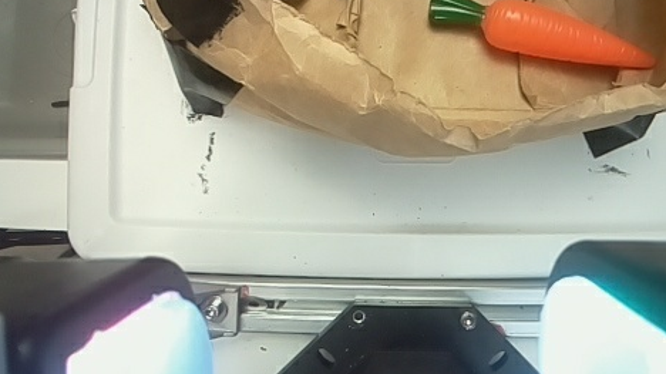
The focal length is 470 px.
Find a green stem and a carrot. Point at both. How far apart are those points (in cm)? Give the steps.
Green stem: pixel (450, 7), depth ≈ 26.4 cm
Carrot: pixel (518, 26), depth ≈ 25.5 cm
Offset in the image plane ≈ 3.8 cm
Depth offset = 26.4 - 25.5 = 0.9 cm
Distance = √(offset in the image plane² + depth offset²) = √(3.8² + 0.9²) = 3.9 cm
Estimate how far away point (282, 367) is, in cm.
28.3
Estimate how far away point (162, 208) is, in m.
0.27
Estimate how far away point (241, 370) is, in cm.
28.4
